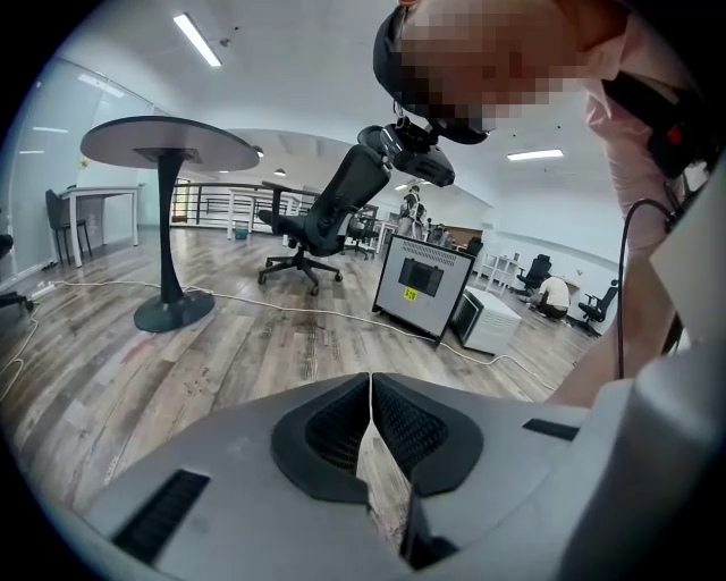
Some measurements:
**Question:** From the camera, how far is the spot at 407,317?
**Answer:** It's 0.862 meters away.

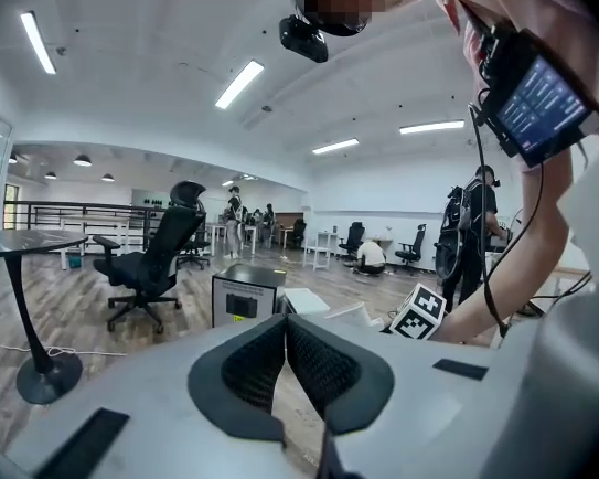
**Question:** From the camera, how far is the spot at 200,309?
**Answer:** It's 1.291 meters away.

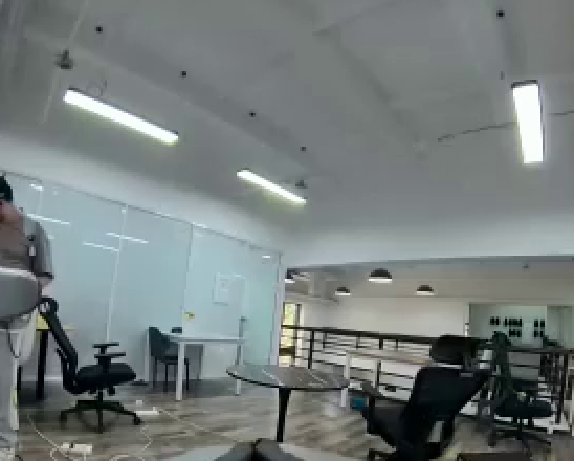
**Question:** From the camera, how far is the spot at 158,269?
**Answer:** It's 4.029 meters away.

